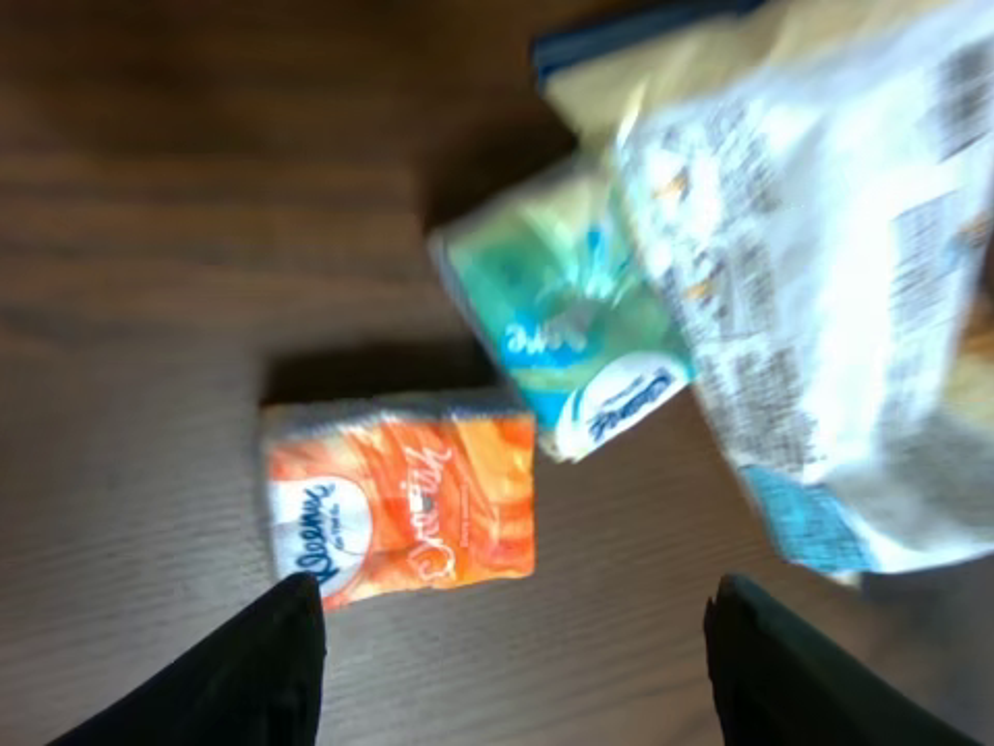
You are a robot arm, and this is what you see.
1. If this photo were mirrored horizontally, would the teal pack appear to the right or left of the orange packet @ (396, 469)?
left
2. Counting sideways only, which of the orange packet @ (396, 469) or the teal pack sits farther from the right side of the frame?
the orange packet
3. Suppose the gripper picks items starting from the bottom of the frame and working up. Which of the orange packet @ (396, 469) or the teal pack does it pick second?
the teal pack
